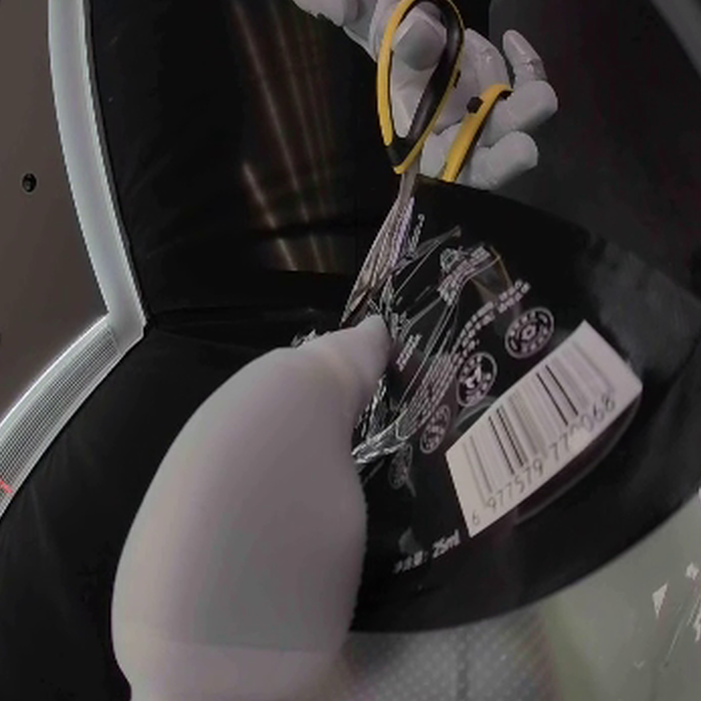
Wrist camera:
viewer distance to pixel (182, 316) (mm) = 1292
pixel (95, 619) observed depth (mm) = 353
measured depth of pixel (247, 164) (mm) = 945
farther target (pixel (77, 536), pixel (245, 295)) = pixel (245, 295)
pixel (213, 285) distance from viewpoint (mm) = 1208
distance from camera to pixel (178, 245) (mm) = 1124
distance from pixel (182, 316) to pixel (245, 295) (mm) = 405
